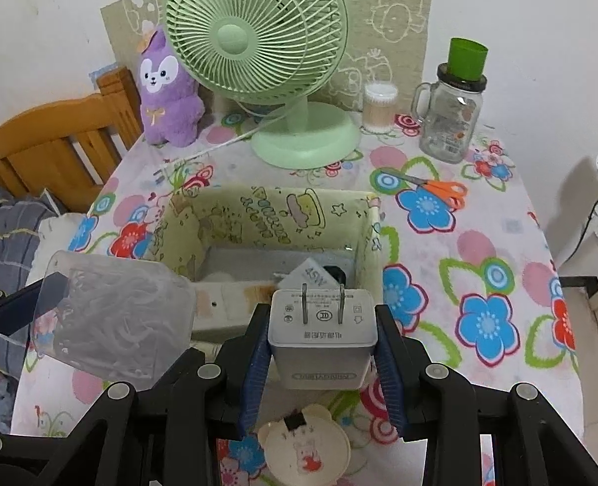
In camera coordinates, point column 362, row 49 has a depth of forty-three centimetres.
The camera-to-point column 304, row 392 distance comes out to twenty-six centimetres.
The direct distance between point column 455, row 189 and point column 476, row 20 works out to thirty centimetres.
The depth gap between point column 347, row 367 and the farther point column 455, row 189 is twenty-eight centimetres.
